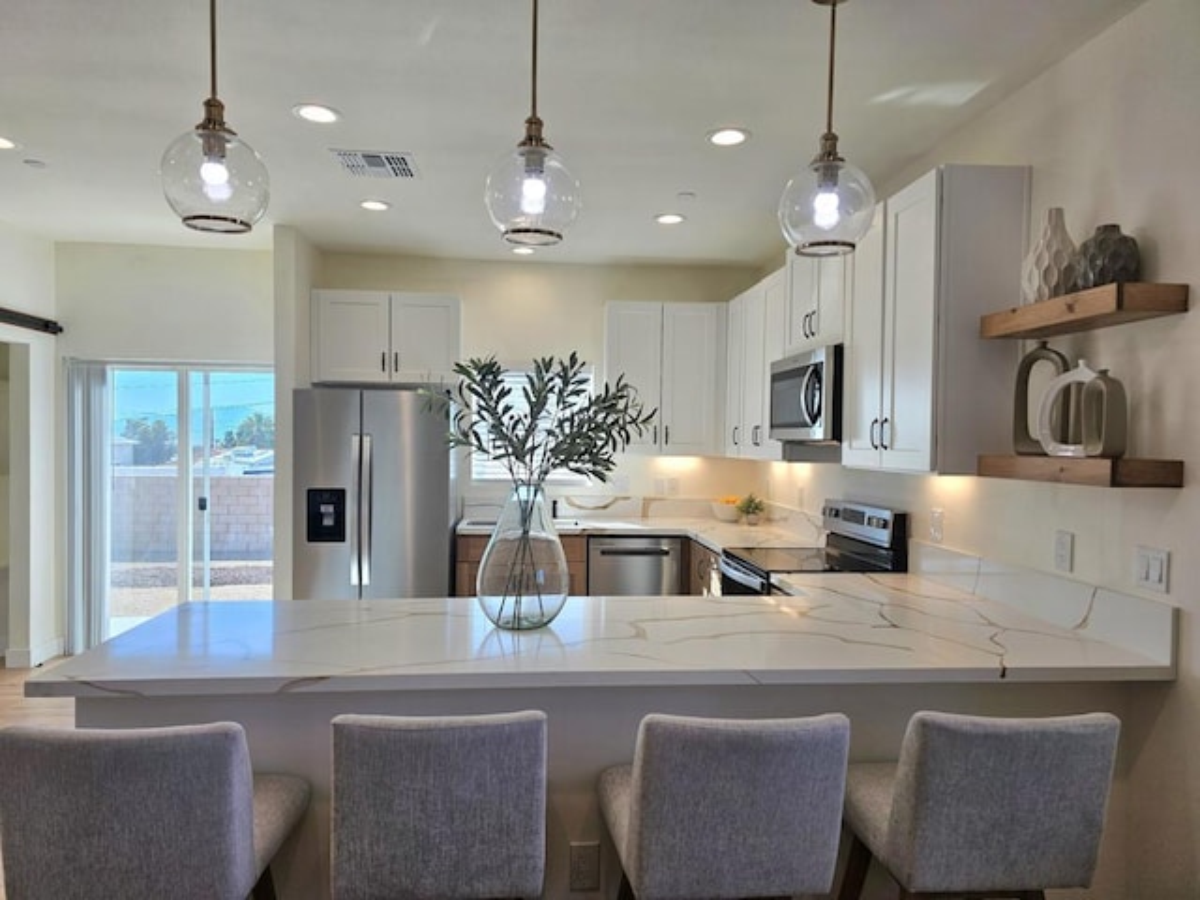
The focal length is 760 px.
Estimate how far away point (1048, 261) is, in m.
2.039
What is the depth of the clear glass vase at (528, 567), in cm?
198.5
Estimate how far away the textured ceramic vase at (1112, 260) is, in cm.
191.8
